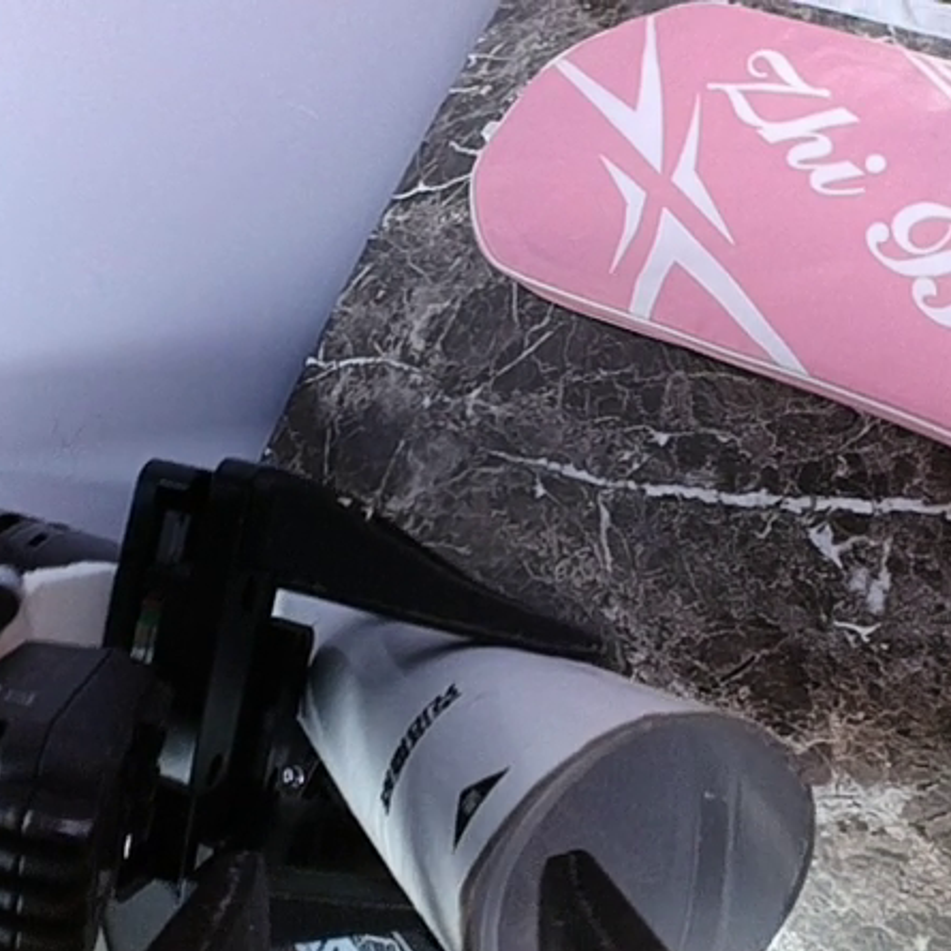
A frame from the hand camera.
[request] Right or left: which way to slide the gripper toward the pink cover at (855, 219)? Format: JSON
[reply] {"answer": "right"}
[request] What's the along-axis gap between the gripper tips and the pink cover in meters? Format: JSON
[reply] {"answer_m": 0.227}
